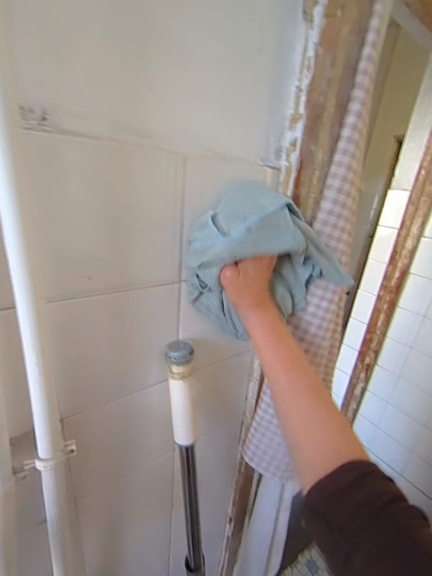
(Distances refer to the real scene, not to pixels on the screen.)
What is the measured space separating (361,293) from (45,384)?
1.39m

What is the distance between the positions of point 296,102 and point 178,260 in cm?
25.7

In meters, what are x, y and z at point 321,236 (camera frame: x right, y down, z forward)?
(0.158, -0.078, 0.403)

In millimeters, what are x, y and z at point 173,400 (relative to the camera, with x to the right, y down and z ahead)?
(-58, 153, 367)

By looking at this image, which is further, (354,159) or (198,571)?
(198,571)

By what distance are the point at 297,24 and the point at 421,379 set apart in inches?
52.10

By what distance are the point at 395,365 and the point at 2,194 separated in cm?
147.2

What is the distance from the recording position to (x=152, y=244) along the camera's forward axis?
1.054 feet

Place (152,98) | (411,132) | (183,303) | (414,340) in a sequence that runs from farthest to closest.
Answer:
(414,340)
(411,132)
(183,303)
(152,98)

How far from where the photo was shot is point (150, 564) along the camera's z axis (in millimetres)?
560

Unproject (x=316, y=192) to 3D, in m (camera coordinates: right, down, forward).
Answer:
(0.148, -0.141, 0.397)

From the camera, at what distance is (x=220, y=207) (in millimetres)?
317

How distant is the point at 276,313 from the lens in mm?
363

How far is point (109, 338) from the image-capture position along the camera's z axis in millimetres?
325

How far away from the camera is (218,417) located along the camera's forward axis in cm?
56.6

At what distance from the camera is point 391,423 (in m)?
1.28

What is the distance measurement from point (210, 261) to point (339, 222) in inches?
8.47

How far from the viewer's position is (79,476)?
0.36m

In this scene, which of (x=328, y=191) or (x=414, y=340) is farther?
(x=414, y=340)

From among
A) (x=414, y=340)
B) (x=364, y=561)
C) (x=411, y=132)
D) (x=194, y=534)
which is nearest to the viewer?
(x=364, y=561)

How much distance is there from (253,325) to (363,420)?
4.585 ft

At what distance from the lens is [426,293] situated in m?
1.10

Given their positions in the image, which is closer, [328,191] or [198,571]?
[328,191]
